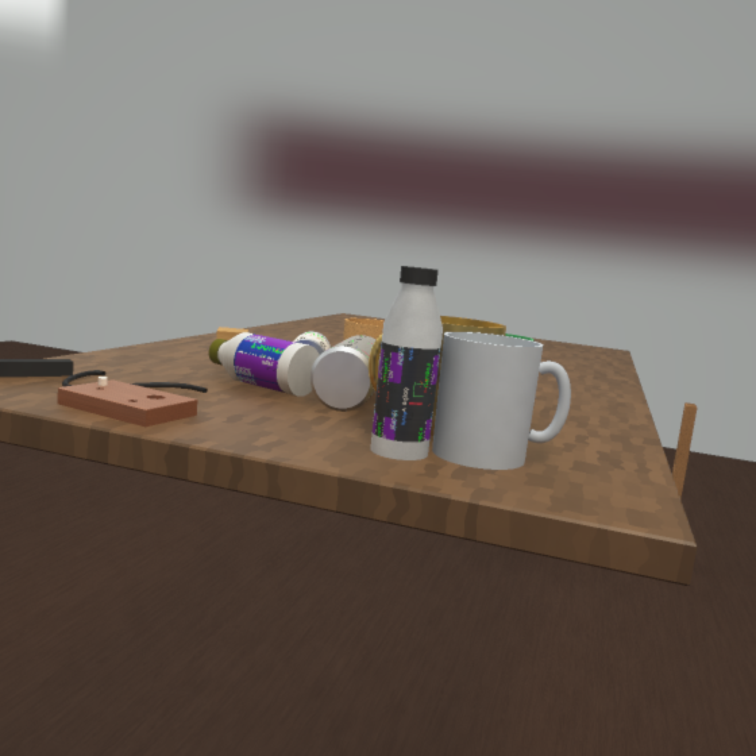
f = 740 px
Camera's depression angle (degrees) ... 10
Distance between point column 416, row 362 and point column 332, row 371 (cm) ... 17.2
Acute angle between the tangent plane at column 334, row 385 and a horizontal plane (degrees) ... 90
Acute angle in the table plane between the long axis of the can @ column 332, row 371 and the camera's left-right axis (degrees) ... 81
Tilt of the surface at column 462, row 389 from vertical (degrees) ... 1
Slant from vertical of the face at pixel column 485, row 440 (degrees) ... 1
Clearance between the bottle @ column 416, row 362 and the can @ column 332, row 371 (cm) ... 10.1
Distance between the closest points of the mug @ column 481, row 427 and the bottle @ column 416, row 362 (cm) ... 0.4
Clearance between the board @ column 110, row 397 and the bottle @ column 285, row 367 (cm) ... 12.8
